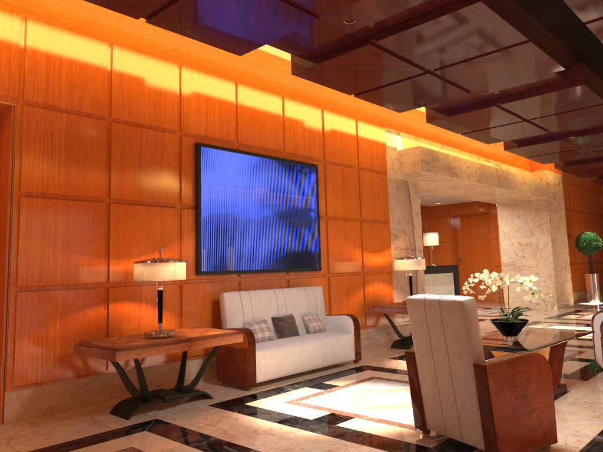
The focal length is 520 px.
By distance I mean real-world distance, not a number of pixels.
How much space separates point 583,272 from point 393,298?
10.4 m

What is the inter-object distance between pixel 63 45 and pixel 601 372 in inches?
245

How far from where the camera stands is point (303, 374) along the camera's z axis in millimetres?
5780

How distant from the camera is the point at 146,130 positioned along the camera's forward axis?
5.36m

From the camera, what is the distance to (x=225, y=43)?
489 cm

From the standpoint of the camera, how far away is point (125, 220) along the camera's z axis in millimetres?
5079

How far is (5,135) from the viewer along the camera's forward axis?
455cm

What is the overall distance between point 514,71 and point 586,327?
550 cm

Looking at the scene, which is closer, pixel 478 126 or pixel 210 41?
pixel 210 41

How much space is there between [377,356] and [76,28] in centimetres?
515

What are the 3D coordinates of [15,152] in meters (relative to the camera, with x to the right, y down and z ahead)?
(-2.43, -0.45, 4.44)

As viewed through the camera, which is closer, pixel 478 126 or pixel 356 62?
pixel 356 62

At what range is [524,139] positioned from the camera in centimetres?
947

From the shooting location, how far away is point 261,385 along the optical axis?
5286mm

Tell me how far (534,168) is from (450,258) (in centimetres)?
411

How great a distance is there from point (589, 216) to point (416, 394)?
15885 mm

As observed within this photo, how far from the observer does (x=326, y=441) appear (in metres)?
3.52

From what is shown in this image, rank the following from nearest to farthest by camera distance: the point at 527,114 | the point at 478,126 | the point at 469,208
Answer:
the point at 527,114 < the point at 478,126 < the point at 469,208

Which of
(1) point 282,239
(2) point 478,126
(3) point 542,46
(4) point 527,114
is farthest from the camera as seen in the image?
(2) point 478,126

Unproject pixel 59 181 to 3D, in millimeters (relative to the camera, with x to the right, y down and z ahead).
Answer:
(-2159, -211, 4661)

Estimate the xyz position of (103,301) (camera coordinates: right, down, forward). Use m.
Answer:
(-1.84, 0.89, 4.84)

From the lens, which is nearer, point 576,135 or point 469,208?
point 576,135

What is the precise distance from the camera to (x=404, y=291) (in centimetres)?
863
